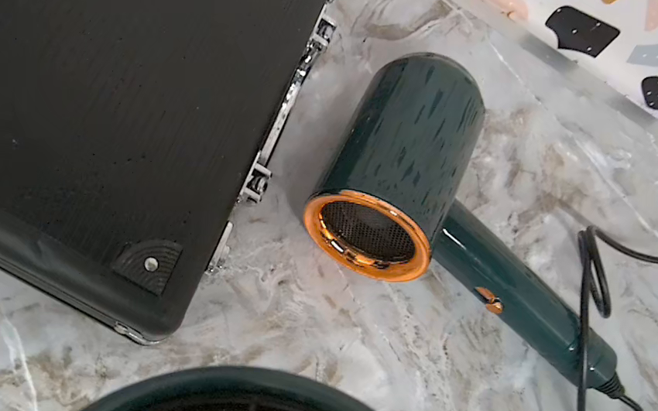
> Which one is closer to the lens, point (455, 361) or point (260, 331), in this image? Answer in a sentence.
The nearer to the camera, of point (455, 361) and point (260, 331), is point (260, 331).
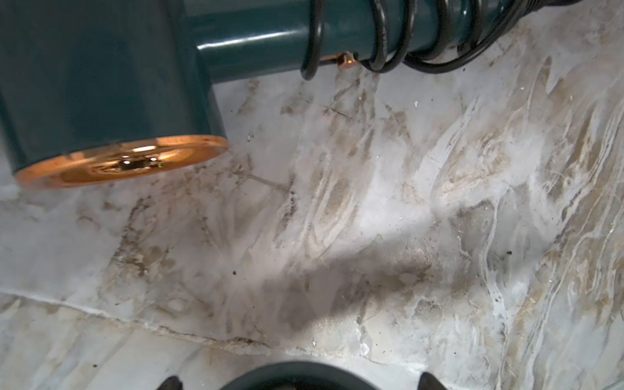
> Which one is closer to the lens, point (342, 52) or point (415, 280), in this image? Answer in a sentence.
The nearer to the camera, of point (342, 52) and point (415, 280), is point (342, 52).
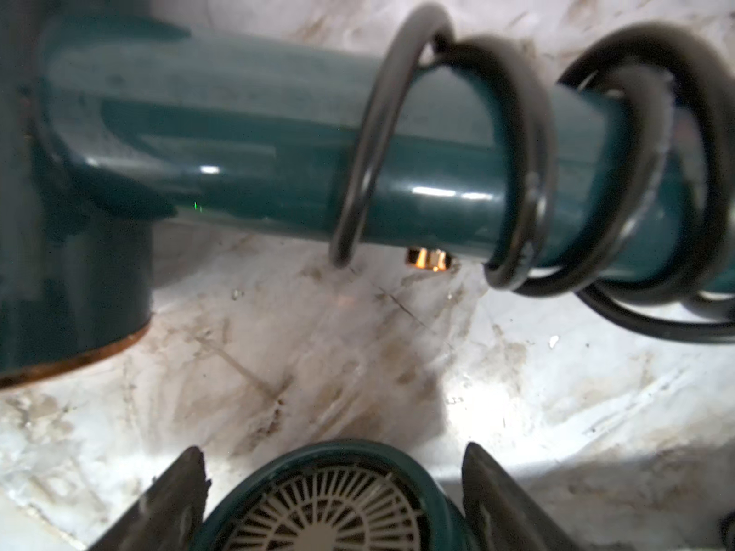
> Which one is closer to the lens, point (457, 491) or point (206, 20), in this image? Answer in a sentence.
The nearer to the camera, of point (457, 491) and point (206, 20), is point (206, 20).
